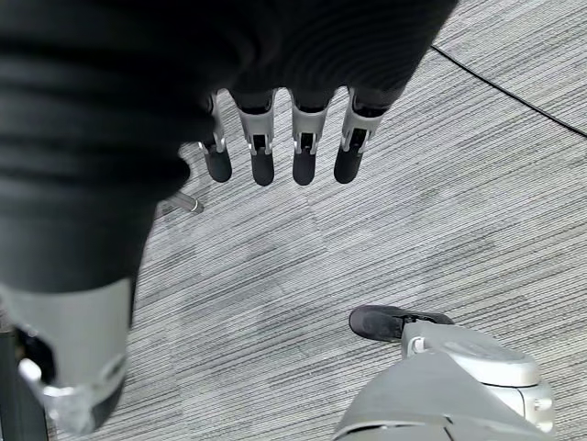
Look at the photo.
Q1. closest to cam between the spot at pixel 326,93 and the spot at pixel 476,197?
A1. the spot at pixel 326,93

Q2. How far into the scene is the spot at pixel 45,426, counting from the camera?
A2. 70.8cm

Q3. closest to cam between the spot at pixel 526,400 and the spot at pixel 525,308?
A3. the spot at pixel 526,400

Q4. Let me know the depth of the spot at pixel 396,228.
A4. 57.4cm

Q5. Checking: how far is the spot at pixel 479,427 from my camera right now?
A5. 9.8cm

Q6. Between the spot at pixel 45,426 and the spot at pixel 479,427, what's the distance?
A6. 97.8cm

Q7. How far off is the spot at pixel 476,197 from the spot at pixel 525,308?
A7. 20.8cm

